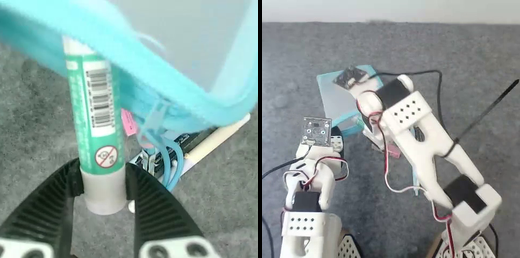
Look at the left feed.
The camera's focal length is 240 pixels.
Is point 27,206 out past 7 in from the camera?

no

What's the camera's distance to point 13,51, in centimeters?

19.2

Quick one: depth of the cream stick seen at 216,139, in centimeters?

22.1

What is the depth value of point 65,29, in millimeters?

77

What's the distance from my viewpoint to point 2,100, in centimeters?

20.5

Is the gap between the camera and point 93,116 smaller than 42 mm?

no

